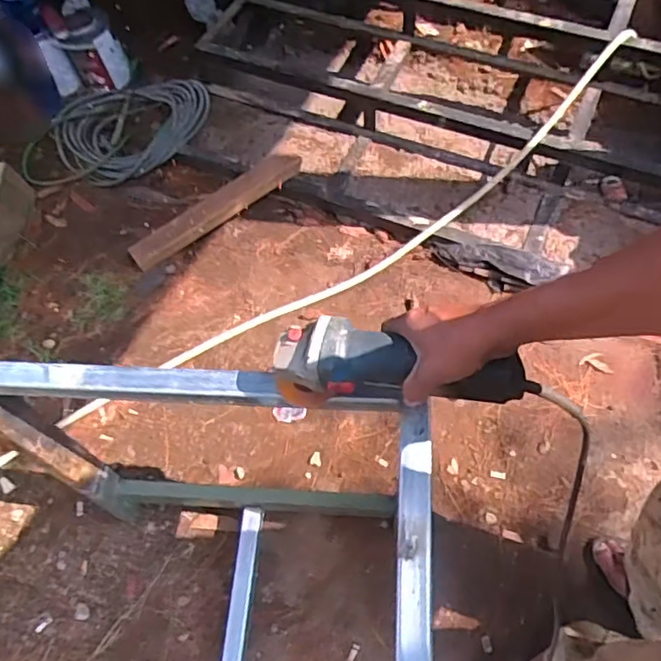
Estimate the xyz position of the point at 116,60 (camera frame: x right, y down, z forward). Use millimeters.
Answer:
(-680, -858, 1850)

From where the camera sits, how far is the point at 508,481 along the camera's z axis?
1204 mm

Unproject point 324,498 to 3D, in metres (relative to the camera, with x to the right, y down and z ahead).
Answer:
(-0.010, 0.318, 1.100)

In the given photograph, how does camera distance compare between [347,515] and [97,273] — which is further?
[97,273]

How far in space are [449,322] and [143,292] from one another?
1132 millimetres

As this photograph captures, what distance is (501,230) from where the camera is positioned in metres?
1.492

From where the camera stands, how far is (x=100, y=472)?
1044 mm

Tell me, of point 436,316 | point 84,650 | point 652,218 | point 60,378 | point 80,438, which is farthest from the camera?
point 652,218

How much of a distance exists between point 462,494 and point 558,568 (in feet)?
0.709

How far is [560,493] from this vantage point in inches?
46.74

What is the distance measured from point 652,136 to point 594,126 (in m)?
0.152

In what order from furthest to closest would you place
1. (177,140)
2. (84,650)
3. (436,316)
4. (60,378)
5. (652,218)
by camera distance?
(177,140)
(652,218)
(84,650)
(60,378)
(436,316)

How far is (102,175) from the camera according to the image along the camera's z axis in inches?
66.86

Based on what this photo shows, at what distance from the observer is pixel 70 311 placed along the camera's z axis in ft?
4.811

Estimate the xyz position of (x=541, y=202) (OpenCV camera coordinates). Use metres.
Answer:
(0.553, -0.335, 1.529)

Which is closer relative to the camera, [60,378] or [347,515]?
[60,378]

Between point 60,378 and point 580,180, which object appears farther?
point 580,180

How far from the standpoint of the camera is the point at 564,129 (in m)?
1.657

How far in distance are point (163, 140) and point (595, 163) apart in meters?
1.190

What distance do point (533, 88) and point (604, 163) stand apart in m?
0.482

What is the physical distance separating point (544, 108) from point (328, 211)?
0.750 metres

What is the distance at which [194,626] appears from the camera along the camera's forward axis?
109.6 centimetres

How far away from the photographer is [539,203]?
1527mm
